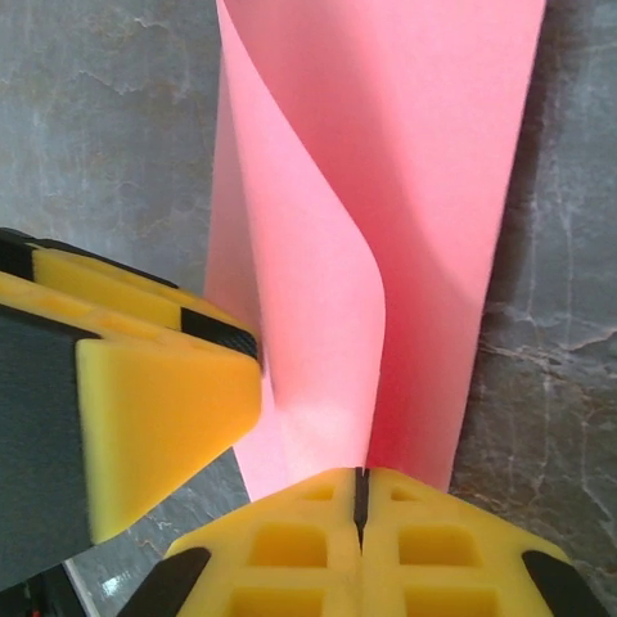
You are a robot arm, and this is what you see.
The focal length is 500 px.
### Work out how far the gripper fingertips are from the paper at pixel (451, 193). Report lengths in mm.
about 57 millimeters

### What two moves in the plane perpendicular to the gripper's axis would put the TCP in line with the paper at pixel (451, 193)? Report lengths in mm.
right by 14 millimeters / up by 52 millimeters

